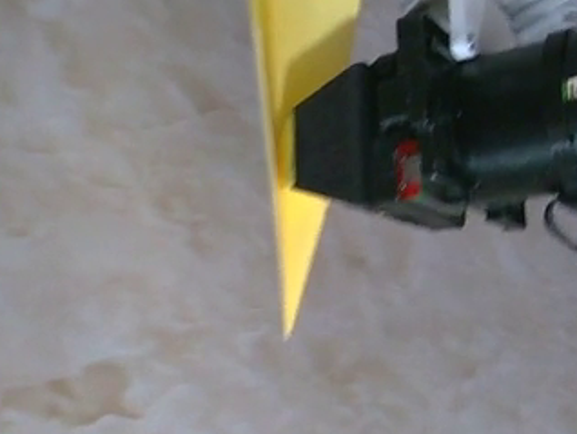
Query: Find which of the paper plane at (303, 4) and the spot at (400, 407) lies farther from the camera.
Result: The spot at (400, 407).
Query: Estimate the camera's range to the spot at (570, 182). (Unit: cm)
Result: Approx. 26 cm.
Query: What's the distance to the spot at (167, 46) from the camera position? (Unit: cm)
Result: Approx. 42 cm.
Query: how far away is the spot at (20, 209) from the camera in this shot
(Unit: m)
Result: Approx. 0.31 m.
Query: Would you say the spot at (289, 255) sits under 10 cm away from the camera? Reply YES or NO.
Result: NO.
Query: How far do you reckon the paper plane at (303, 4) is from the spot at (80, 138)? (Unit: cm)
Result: Approx. 13 cm.
